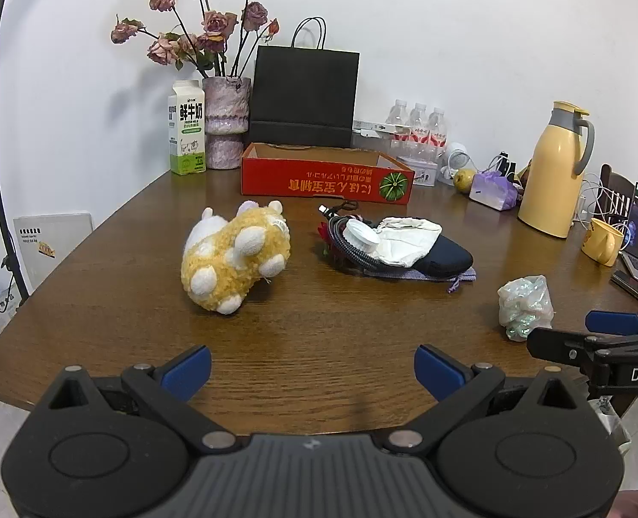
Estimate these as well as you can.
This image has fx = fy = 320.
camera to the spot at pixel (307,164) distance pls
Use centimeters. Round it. ~55 cm
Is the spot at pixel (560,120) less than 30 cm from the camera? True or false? false
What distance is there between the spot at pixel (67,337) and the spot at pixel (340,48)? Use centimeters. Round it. ~89 cm
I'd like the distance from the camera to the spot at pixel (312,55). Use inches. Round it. ~26 in
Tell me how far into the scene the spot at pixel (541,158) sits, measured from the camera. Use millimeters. ~563 mm
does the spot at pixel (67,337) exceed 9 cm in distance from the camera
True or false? true
